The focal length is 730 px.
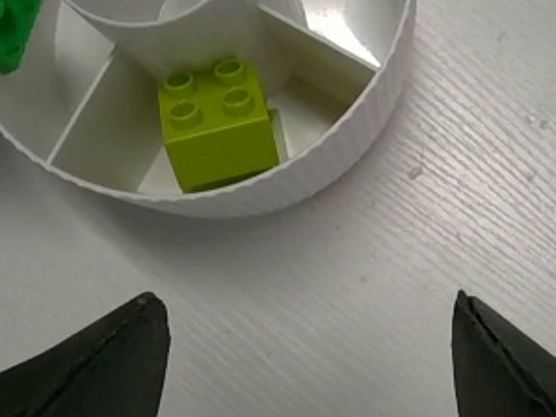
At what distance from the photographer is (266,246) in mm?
306

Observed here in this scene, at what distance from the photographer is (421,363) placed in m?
0.289

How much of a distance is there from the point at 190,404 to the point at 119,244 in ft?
0.243

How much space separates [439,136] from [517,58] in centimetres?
4.6

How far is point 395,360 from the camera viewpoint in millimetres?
291

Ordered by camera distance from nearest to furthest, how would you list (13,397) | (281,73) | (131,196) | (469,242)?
(13,397) → (131,196) → (281,73) → (469,242)

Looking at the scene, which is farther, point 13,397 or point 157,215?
point 157,215

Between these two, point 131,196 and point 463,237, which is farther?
point 463,237

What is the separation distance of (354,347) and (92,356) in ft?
0.646

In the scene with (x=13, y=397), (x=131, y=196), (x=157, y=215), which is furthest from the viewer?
(x=157, y=215)

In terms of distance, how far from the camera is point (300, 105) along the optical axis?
0.287 metres

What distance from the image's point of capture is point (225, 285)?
0.307 metres

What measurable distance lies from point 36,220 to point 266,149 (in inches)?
5.82

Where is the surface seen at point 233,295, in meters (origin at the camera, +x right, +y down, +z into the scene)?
(-0.018, 0.036, 0.306)

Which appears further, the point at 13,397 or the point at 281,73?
the point at 281,73

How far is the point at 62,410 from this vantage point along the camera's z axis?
0.315 ft

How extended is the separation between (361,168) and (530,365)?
204 millimetres

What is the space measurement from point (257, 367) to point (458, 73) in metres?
0.148

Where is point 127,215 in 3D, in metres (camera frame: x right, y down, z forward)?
(-0.064, 0.003, 0.319)

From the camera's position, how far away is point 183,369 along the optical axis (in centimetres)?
30.6

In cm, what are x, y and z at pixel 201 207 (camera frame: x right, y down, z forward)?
(-2.4, 0.0, 23.7)

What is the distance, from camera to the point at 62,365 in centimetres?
10.5

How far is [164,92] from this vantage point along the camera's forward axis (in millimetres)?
231
